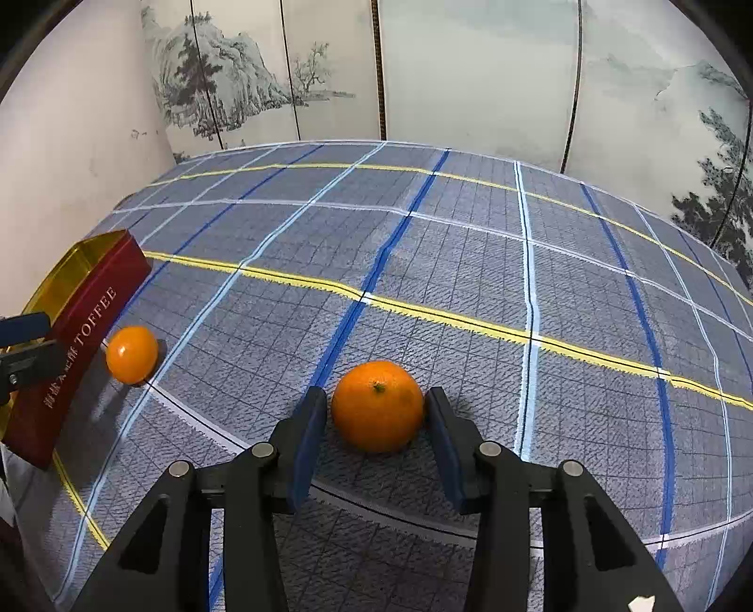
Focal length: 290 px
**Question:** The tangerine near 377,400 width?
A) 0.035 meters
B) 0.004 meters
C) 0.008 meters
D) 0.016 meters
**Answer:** A

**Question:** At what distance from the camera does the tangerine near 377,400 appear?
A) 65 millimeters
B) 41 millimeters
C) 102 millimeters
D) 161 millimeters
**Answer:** C

